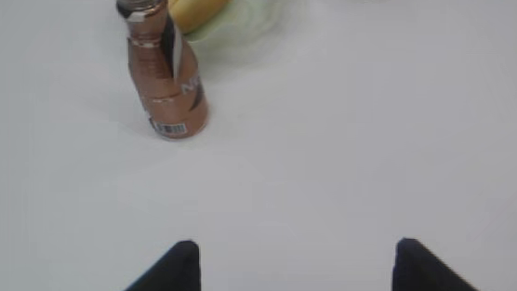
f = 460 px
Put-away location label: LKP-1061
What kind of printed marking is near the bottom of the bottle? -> A barcode
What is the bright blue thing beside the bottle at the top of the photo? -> It isn't blue; it's yellow.
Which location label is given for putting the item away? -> The put-away location label is LKP-1061.
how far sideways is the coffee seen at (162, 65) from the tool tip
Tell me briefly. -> About 10.3 cm left.
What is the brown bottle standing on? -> A white surface
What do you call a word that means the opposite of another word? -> A word that means the opposite of another is called an antonym.
